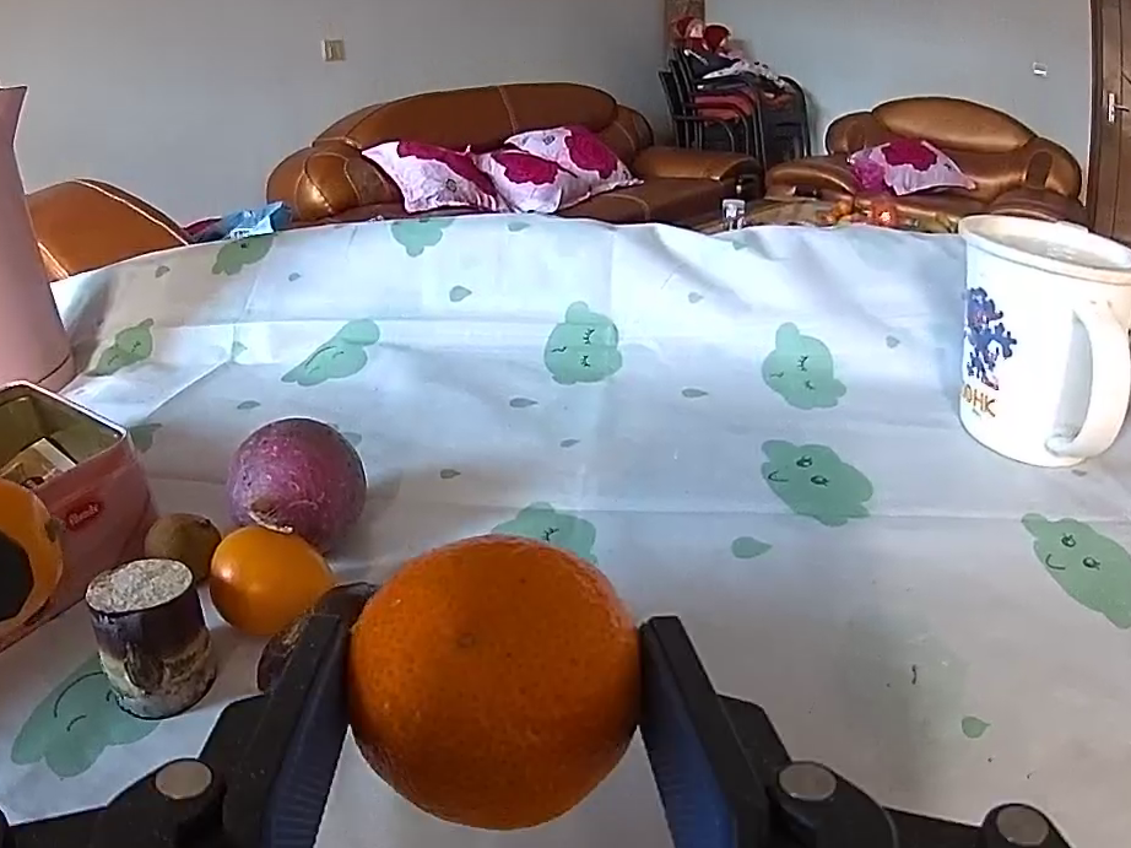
Prompt: If the camera faces along -z, as in OpenGL, which would have the larger z coordinate, the purple fruit at (298,473) or the bigger orange at (496,671)?
Response: the bigger orange

Prompt: If the camera may only move in a straight line, which of the bigger orange at (496,671) or the purple fruit at (298,473) is the shorter trip to bump?
Response: the bigger orange

